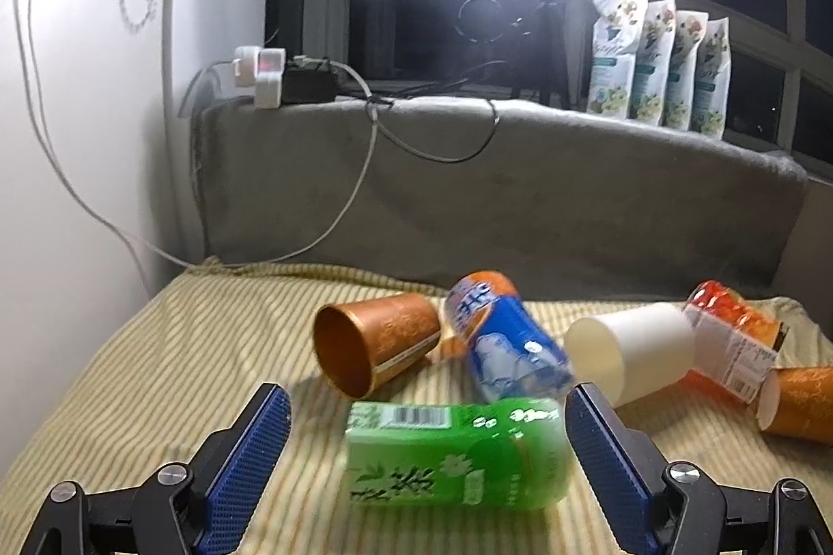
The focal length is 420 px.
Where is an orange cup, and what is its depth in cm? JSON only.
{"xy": [372, 345], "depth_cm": 27.1}
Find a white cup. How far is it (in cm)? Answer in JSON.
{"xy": [631, 355], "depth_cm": 25.5}
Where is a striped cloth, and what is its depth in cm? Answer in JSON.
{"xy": [95, 437], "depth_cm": 22.1}
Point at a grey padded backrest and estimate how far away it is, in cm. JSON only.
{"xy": [505, 191], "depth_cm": 45.3}
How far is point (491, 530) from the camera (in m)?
0.20
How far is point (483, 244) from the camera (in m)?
0.48
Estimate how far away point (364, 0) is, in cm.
102.1
